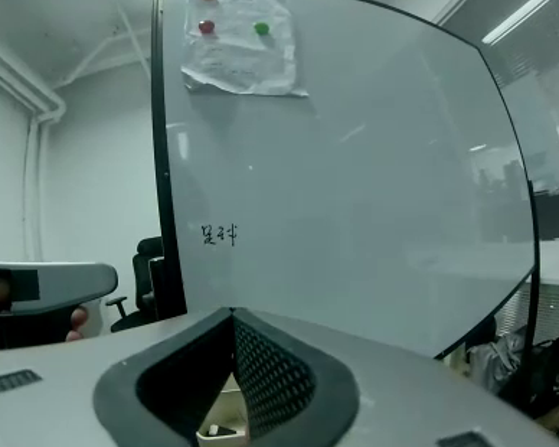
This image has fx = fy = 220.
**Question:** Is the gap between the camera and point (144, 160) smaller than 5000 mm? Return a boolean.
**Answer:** True

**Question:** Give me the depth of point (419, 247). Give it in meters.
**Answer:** Maybe 0.397 m.

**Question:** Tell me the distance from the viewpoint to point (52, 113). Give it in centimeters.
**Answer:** I'd say 145.7 cm.

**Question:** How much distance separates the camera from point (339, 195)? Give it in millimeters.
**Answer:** About 344 mm from the camera.

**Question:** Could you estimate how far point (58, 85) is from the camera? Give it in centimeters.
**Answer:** 140.9 cm or so.

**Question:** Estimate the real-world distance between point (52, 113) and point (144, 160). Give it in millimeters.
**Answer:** Approximately 1375 mm.

